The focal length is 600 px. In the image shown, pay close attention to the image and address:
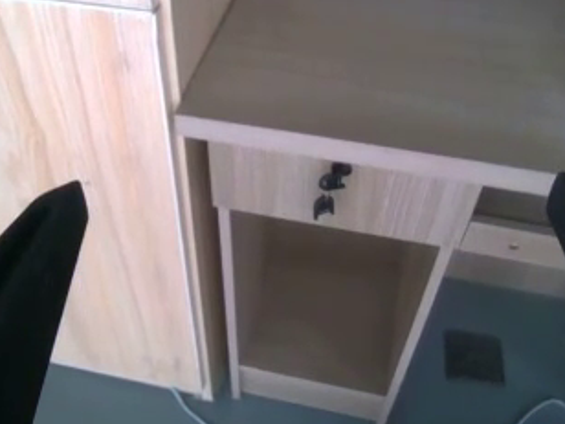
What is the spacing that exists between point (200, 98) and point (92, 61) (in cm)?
11.6

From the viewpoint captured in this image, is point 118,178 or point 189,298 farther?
point 189,298

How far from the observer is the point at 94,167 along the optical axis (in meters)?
0.689

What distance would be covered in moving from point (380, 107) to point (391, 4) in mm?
208

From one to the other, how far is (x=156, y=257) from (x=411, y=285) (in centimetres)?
38.7

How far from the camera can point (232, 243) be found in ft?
2.634

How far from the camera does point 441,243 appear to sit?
27.65 inches

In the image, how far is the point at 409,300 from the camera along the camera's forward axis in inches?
36.45

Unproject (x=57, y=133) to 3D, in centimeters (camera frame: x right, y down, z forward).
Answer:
(-24.9, -8.6, 65.9)

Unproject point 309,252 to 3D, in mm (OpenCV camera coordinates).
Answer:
(55, 86, 1227)

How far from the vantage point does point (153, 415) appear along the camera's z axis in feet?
3.634

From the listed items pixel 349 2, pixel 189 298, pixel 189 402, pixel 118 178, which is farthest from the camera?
pixel 189 402

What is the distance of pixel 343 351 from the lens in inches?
43.19

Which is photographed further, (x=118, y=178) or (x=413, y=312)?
(x=413, y=312)

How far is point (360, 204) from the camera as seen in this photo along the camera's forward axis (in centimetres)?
67.7

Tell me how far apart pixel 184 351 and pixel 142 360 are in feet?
0.330

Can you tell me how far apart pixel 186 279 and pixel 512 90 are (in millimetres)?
471

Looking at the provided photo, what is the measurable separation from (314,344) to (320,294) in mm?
105

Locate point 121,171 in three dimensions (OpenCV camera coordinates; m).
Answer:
(-0.184, -0.044, 0.687)

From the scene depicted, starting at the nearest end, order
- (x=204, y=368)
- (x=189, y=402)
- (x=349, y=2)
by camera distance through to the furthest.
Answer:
1. (x=349, y=2)
2. (x=204, y=368)
3. (x=189, y=402)

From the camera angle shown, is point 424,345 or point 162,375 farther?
point 424,345

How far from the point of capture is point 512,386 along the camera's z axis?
3.842 feet

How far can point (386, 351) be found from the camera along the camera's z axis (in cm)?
110.1
